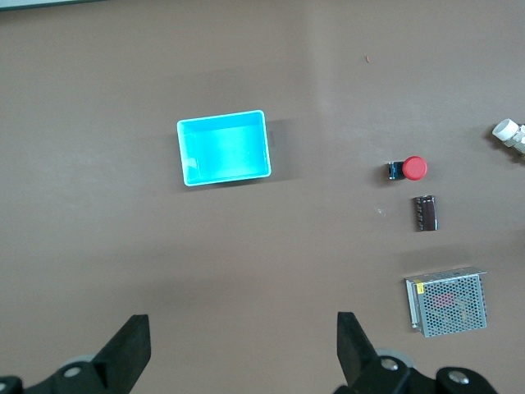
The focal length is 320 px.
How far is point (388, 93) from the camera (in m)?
0.570
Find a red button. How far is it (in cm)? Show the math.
Position in the image: (414, 166)
Edges: (402, 168), (426, 168)
Size in the image = 426 − 402 = 24 px
True size ≈ 3.8 cm
Distance = focal length × true size ÷ size in the image = 320 × 3.8 ÷ 24 = 50.7 cm
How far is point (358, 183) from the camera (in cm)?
58.0
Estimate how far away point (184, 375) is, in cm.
61.1
